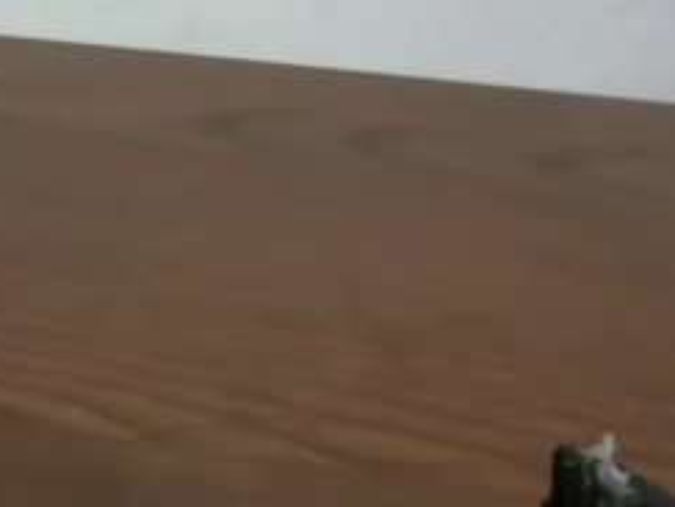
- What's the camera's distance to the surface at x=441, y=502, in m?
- Close to 0.326 metres.
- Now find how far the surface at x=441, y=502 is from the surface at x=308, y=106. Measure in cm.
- ~30.2 centimetres
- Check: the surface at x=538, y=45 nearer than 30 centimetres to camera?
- no
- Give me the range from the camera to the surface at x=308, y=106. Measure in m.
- Looks like 0.565 metres.
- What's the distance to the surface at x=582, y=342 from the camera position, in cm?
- The depth is 41.3 centimetres.
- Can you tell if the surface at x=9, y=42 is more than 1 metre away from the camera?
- no
